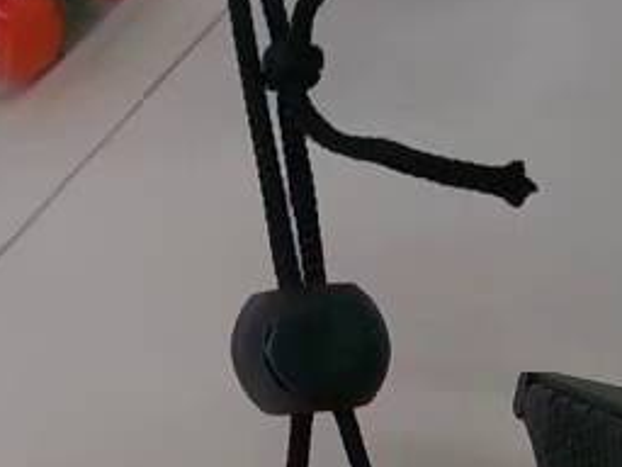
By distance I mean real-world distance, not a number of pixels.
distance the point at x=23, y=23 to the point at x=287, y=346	32.9 centimetres
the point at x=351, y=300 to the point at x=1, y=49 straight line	32.9 centimetres
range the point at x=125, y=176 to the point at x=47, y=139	7.0 centimetres
